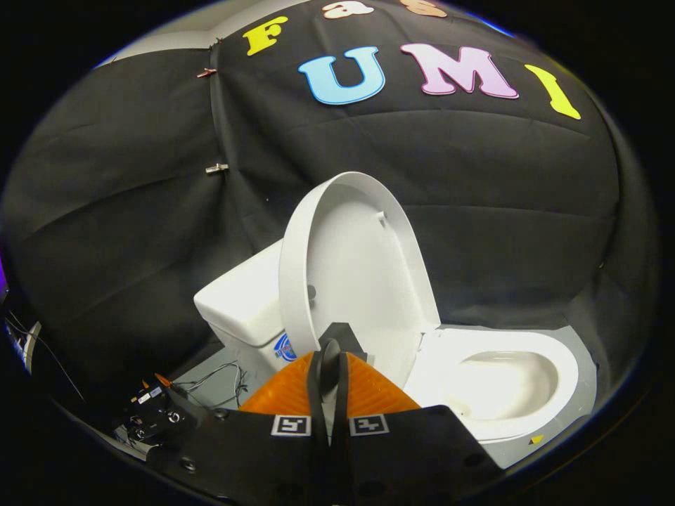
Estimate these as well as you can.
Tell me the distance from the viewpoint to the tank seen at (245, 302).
7.5 in
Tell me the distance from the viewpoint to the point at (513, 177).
22.2 in
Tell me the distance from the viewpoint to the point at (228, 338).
8.0 in
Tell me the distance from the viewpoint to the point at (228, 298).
7.9 in
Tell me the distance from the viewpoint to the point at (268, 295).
7.7 in
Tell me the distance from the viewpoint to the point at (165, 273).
31.5 in
